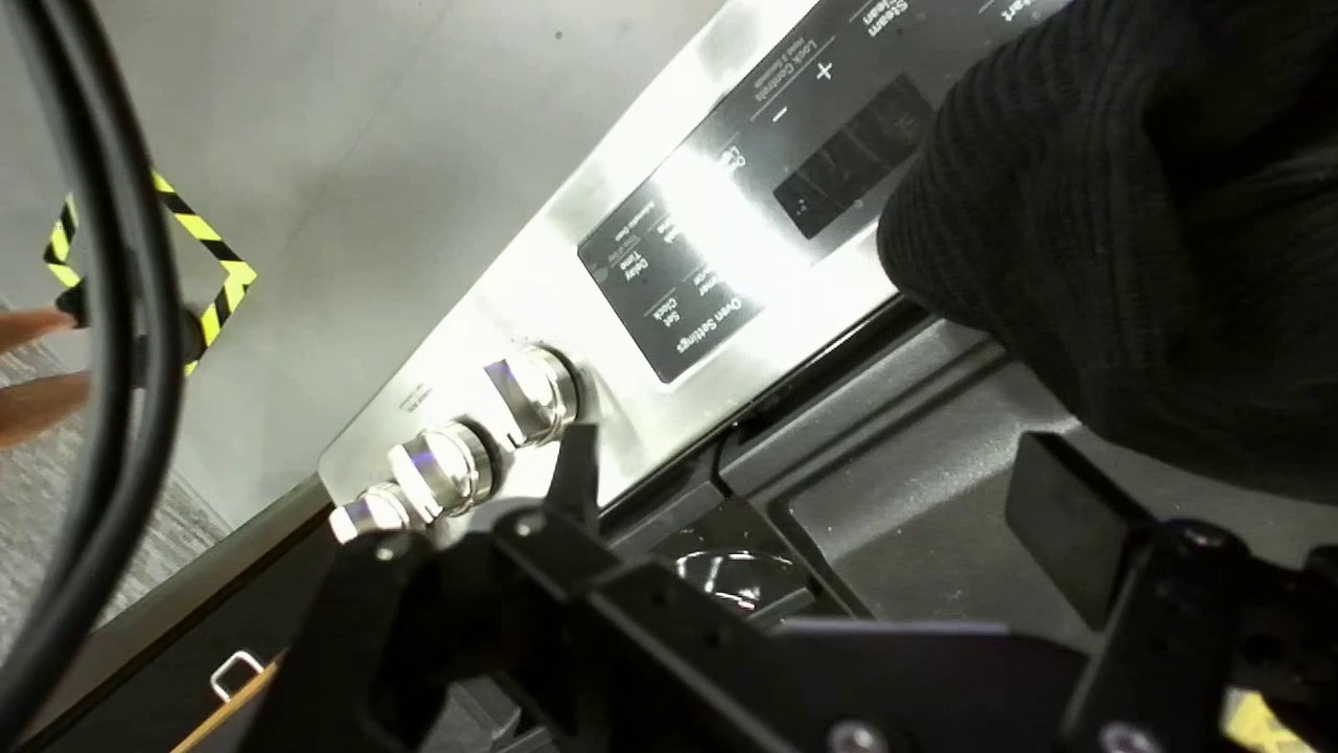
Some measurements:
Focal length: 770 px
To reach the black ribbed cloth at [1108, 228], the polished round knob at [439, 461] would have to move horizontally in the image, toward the right.
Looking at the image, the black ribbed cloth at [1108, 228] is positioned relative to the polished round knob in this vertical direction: up.
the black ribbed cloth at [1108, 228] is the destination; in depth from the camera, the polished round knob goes closer
